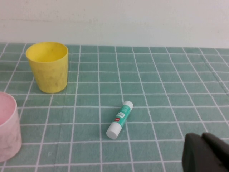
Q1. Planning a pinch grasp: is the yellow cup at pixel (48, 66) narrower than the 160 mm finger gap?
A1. Yes.

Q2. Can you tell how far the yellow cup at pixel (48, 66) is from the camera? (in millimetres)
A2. 415

